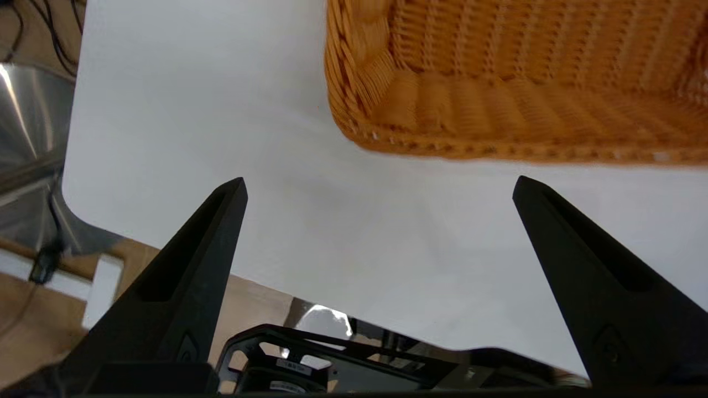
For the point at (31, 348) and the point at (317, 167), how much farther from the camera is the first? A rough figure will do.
The point at (31, 348) sits 42 inches further back.

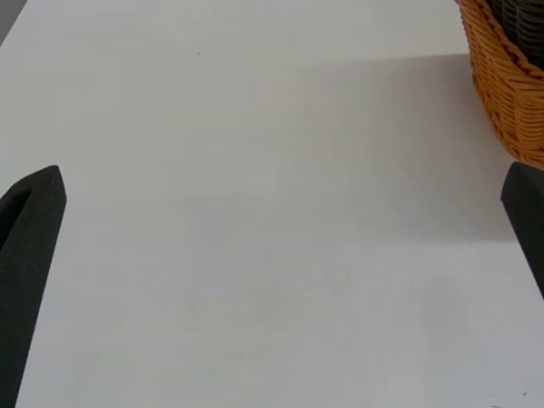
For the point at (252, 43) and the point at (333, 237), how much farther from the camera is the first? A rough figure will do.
The point at (252, 43) sits 6 inches further back.

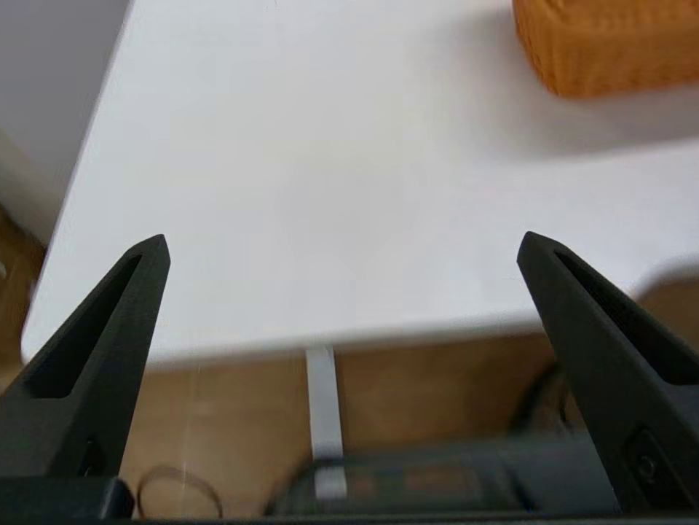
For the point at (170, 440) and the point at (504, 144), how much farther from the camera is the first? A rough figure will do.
The point at (170, 440) sits 21 inches further back.

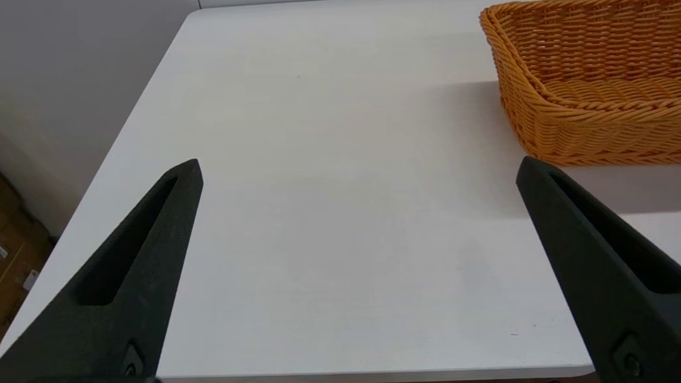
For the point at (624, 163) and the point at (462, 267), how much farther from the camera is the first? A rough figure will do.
The point at (624, 163) sits 3 inches further back.

